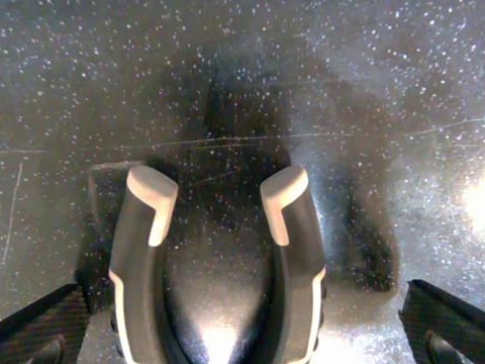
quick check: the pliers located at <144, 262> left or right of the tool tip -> Left, no doubt.
